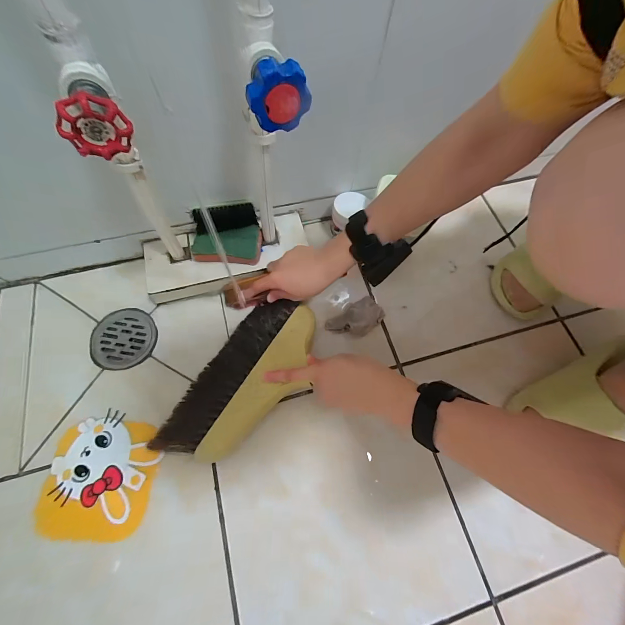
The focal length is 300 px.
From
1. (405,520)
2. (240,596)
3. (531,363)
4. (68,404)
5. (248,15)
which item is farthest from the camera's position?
(531,363)

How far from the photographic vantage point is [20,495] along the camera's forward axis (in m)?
0.393

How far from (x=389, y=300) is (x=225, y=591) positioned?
1.542ft

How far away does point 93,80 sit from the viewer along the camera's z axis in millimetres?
236

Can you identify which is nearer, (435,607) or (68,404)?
(435,607)

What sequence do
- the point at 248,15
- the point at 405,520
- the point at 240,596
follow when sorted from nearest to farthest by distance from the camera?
the point at 248,15, the point at 240,596, the point at 405,520

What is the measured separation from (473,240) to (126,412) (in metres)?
0.678

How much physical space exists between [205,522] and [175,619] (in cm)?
10.2

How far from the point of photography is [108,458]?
1.360ft

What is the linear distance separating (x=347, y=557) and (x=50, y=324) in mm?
566

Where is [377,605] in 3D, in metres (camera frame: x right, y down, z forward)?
(0.079, 0.356, 0.366)

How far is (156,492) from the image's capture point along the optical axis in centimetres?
40.6

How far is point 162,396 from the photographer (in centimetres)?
45.6

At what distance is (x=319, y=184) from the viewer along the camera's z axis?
1.713 feet

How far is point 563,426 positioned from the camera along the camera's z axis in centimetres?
22.9

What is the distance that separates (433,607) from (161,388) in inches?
18.13

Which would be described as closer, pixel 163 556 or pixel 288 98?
pixel 288 98

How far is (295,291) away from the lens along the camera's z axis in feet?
1.383

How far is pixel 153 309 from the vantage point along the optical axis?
1.669ft

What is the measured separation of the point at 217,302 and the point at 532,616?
23.74 inches

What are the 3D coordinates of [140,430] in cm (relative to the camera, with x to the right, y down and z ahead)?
(-24.7, 16.9, 43.3)

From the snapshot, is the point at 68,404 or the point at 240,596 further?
the point at 68,404

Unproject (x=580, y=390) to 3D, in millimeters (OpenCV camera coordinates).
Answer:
(386, 113, 434)
